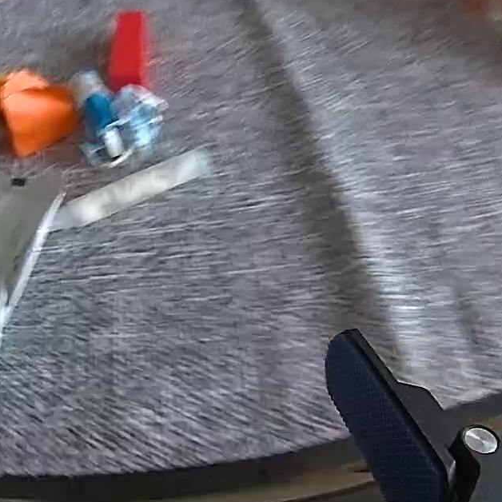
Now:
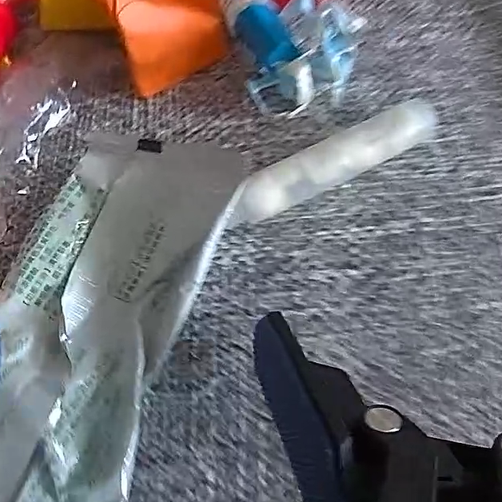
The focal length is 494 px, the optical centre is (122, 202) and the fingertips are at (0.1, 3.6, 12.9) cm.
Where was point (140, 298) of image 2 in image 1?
[5, 270]
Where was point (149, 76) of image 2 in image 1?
[24, 141]
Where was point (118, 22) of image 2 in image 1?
[3, 106]
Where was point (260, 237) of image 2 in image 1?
[85, 236]
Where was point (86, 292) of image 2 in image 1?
out of view
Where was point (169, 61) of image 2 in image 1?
[37, 132]
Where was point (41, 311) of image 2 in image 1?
out of view
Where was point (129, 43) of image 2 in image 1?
[9, 119]
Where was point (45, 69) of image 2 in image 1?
out of view
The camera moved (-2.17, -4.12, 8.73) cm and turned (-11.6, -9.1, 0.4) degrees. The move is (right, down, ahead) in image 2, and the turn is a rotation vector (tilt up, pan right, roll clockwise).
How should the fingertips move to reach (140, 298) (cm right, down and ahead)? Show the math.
In image 1: (5, 270)
Lens distortion: small
Corrected for the turn = (5, 270) rotated by (11.6, 9.1, -0.4) degrees = (86, 169)
Disparity in y = 169 − 298 = -129 px
Pixels from centre = 169 − 202 = -33 px
Depth = (focal length × move down − pixels from centre × move ahead) / disparity = (494 × (-4.12) − (-33) × 8.73) / (-129) = (-2035.28 − (-288.09)) / (-129) = -1747.19 / (-129) = 13.5 cm
Right of the camera = (x − centre x) × depth / focal length = (140 − 122) × 13.5 / 494 = 0.5 cm
Down from the camera = (y − centre y) × depth / focal length = (298 − 202) × 13.5 / 494 = 2.6 cm
Offset = (right, down, depth) − fingertips = (0.5, 2.6, 13.5) − (0.1, 3.6, 12.9) = (0.4, -1.0, 0.6) cm
Would the fingertips close on that exact spot? maybe
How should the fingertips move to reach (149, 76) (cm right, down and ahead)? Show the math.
In image 1: (24, 141)
Lens distortion: too large to triangulate
Depth by eye ≈ 17.0 cm
Right of the camera = (x − centre x) × depth / focal length = (149 − 122) × 17.0 / 494 = 0.9 cm
Down from the camera = (y − centre y) × depth / focal length = (76 − 202) × 17.0 / 494 = -4.3 cm
Offset = (right, down, depth) − fingertips = (0.9, -4.3, 17.0) − (0.1, 3.6, 12.9) = (0.8, -7.9, 4.1) cm
Would the fingertips close on that exact spot? no
